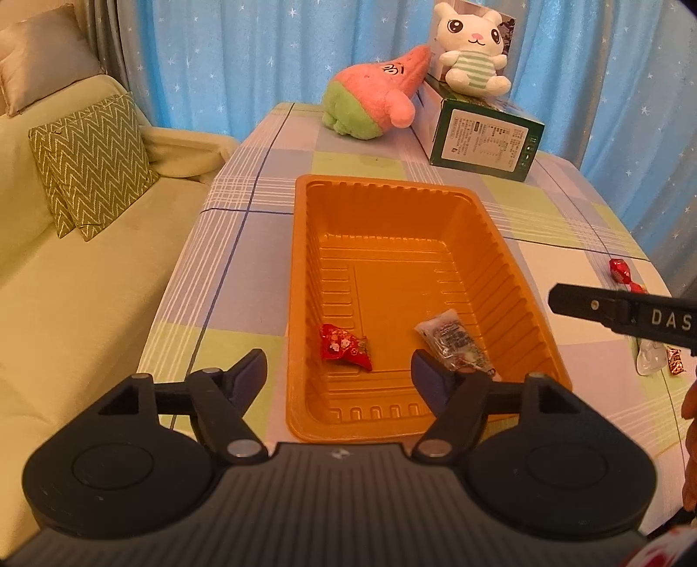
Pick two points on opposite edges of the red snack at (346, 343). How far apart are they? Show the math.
Real size ≈ 2.4 cm
Edge pixels: (342, 361), (350, 332)
Size in the image = sqrt((350 - 342)^2 + (361 - 332)^2) = 30 px
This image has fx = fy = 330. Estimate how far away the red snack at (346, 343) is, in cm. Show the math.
Depth = focal length * real size / size in the image = 330 * 2.4 / 30 = 26.4 cm
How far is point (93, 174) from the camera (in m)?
0.75
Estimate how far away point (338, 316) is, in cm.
30.3
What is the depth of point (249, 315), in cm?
29.4
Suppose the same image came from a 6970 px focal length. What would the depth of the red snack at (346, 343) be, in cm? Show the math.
Depth = focal length * real size / size in the image = 6970 * 2.4 / 30 = 557.6 cm
